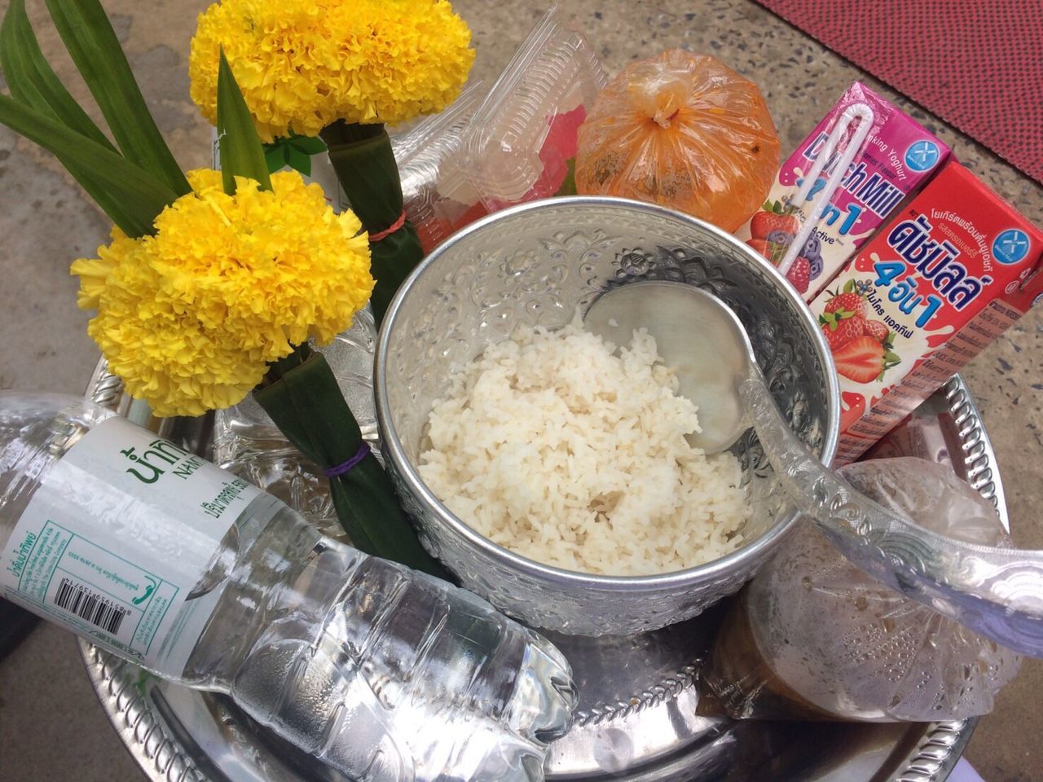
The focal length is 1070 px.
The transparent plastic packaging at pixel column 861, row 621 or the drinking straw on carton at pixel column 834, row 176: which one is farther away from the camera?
the drinking straw on carton
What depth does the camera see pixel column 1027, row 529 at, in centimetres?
about 55.1 centimetres
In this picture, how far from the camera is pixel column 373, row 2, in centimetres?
about 32.8 centimetres
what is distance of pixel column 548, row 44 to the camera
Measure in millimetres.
about 459 millimetres
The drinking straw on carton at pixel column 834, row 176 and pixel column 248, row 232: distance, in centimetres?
about 22.7 centimetres
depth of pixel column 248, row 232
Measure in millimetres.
about 291 millimetres
